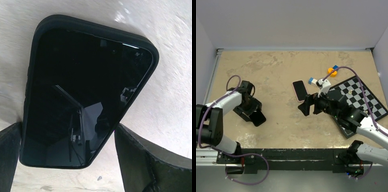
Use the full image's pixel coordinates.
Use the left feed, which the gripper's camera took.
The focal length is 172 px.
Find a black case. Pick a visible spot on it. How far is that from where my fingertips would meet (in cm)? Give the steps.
Where the fingertips would meet: at (68, 125), depth ≈ 14.8 cm
Black case: at (81, 92), depth ≈ 11.8 cm
Forward = object depth - fingertip depth = 11.8 - 14.8 = -3.0 cm
Right of the fingertips ≈ 1.1 cm
Down from the fingertips ≈ -2.8 cm
Total distance = sqrt(forward^2 + right^2 + down^2) = sqrt((-3.0)^2 + 1.1^2 + (-2.8)^2) = 4.2 cm
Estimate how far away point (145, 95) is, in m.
0.14
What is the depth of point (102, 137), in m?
0.15
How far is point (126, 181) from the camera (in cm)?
10.8
